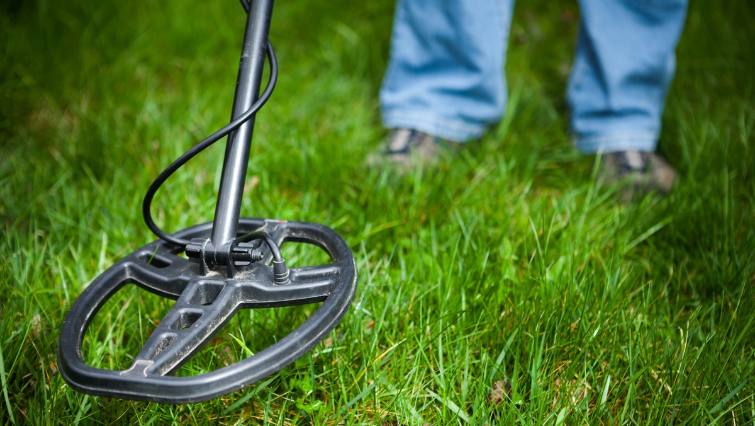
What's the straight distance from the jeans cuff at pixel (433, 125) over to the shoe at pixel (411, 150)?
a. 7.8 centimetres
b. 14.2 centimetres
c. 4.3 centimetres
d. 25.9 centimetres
a.
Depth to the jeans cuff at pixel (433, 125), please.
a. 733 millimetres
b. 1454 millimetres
b.
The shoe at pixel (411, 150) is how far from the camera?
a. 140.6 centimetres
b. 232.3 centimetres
a.
